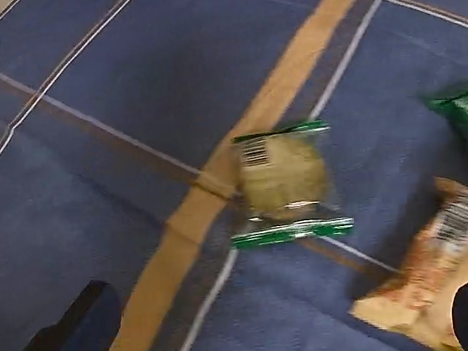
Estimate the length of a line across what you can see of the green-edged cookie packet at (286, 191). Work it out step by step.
Real size: about 6.8 cm
Edges: (279, 129), (293, 239)
Size in pixels = sqrt((293 - 279)^2 + (239 - 129)^2) = 111 px
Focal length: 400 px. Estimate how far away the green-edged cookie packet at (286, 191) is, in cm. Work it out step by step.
Depth = focal length * real size / size in pixels = 400 * 6.8 / 111 = 24.5 cm
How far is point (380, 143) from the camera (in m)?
0.255
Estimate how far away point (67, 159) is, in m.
0.270
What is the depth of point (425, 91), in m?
0.272
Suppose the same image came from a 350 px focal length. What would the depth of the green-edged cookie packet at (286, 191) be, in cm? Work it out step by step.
Depth = focal length * real size / size in pixels = 350 * 6.8 / 111 = 21.4 cm
